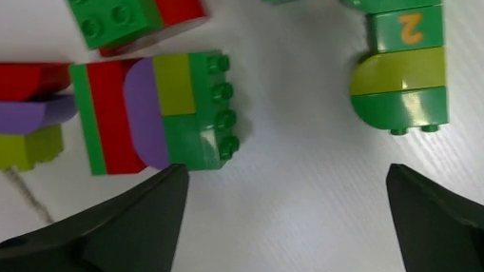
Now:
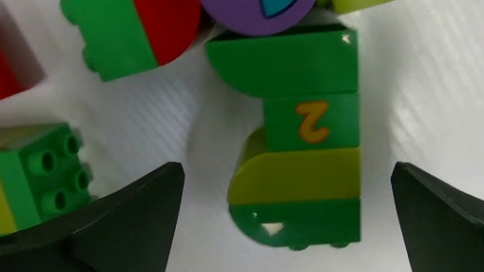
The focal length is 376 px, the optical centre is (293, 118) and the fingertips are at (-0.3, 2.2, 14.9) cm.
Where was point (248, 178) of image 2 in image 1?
[364, 74]
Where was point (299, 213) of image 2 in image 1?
[400, 101]
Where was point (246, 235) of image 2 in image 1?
[362, 120]
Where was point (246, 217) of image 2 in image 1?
[363, 105]
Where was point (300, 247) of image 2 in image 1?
[400, 131]
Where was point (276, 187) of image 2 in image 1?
[384, 80]
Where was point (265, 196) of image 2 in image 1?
[376, 87]
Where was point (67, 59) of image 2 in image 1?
[227, 1]
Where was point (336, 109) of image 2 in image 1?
[427, 18]
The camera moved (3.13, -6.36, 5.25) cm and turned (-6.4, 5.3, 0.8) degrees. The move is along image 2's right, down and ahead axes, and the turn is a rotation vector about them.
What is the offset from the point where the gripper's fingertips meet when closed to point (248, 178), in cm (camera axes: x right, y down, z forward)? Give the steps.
Same point in image 1: (364, 74)
Lens distortion: small
Without the rotation = (364, 74) rotated by (6.4, -5.3, -0.8) degrees = (329, 31)
Disparity in y = 31 - 178 = -147 px
Pixels from centre = 31 - 118 = -87 px
Depth = (focal length * move down - pixels from centre * move ahead) / disparity = (376 * (-6.36) - (-87) * 5.25) / (-147) = (-2391.36 - (-456.75)) / (-147) = -1934.61 / (-147) = 13.2 cm
Right of the camera = (x - centre x) * depth / focal length = (248 - 293) * 13.2 / 376 = -1.6 cm
Down from the camera = (y - centre y) * depth / focal length = (178 - 118) * 13.2 / 376 = 2.1 cm
Offset = (right, down, depth) - fingertips = (-1.6, 2.1, 13.2) - (-0.3, 2.2, 14.9) = (-1.3, -0.1, -1.7) cm
Between the fingers? maybe
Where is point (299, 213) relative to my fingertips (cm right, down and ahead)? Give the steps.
Same point in image 1: (400, 101)
Lens distortion: small
Without the rotation = (400, 101) rotated by (6.4, -5.3, -0.8) degrees = (364, 58)
Disparity in y = 58 - 213 = -155 px
Pixels from centre = 58 - 118 = -60 px
Depth = (focal length * move down - pixels from centre * move ahead) / disparity = (376 * (-6.36) - (-60) * 5.25) / (-155) = (-2391.36 - (-315)) / (-155) = -2076.36 / (-155) = 13.4 cm
Right of the camera = (x - centre x) * depth / focal length = (299 - 293) * 13.4 / 376 = 0.2 cm
Down from the camera = (y - centre y) * depth / focal length = (213 - 118) * 13.4 / 376 = 3.4 cm
Offset = (right, down, depth) - fingertips = (0.2, 3.4, 13.4) - (-0.3, 2.2, 14.9) = (0.5, 1.2, -1.5) cm
Between the fingers? yes
